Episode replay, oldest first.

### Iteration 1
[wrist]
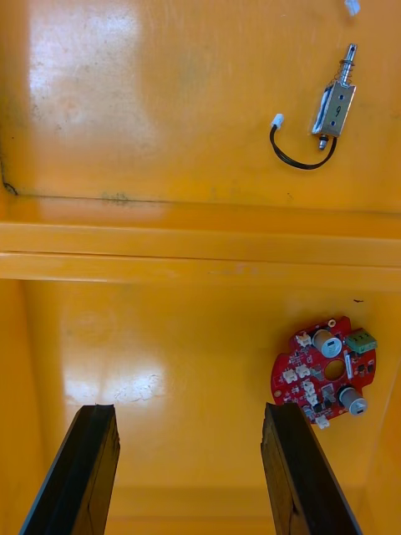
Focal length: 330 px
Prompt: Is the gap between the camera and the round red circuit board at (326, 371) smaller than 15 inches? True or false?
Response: True

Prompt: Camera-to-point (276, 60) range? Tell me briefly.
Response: From where the picture was taken, point (276, 60) is about 7.9 inches away.

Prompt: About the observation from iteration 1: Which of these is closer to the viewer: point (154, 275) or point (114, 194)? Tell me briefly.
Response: Of point (154, 275) and point (114, 194), the shallower in depth is point (154, 275).

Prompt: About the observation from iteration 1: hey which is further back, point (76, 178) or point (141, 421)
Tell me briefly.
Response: Between point (141, 421) and point (76, 178), the one that lies farther from the camera is point (141, 421).


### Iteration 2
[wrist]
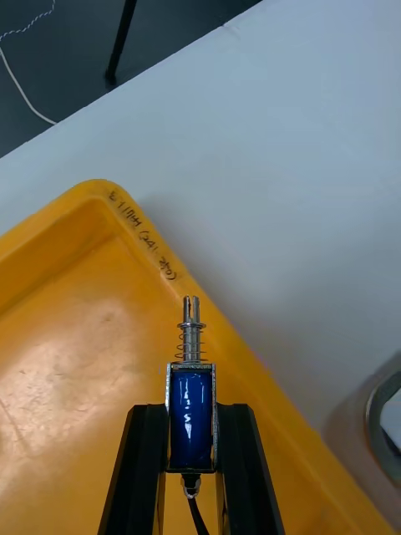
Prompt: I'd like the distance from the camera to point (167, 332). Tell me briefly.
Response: Looking through the camera, point (167, 332) is about 10.5 inches away.

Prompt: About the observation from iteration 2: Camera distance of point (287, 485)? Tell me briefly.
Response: The estimated depth of point (287, 485) from the camera is 9.5 inches.

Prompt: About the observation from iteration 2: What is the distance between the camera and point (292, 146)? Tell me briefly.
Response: The distance from the camera to point (292, 146) is 12.2 inches.

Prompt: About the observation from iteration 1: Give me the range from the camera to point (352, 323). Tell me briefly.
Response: Point (352, 323) is at a depth of 10.1 inches.

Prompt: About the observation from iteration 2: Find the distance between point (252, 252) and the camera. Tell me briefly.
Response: Point (252, 252) appears at a camera distance of 11.2 inches.

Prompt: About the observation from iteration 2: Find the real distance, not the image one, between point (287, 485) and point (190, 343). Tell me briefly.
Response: Measured point to point, point (287, 485) and point (190, 343) are 8.3 inches apart.

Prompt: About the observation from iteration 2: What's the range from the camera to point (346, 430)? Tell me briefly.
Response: Looking through the camera, point (346, 430) is about 9.9 inches away.

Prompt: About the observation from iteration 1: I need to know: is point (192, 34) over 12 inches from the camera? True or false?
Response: False

